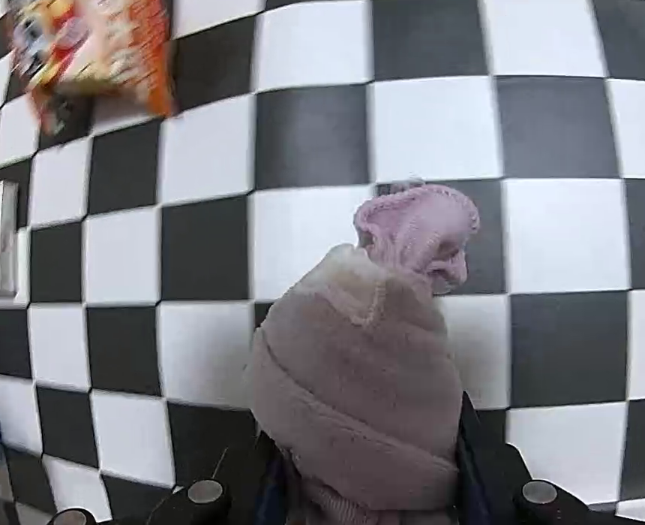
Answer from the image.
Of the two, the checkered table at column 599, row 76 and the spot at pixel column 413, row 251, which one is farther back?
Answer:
the checkered table at column 599, row 76
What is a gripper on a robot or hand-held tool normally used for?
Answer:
It is normally used for grasping, holding and moving objects.
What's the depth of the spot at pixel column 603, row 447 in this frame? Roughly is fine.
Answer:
0.13 metres
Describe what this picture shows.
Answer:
A gripper at the bottom of the view is at a bundled, pale pinkish-grey piece of soft fabric over a black and white checkered surface, with a colourful, mostly orange packet in the upper left.
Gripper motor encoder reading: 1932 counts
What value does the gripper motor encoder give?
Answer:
The gripper motor encoder reads 1932 counts.
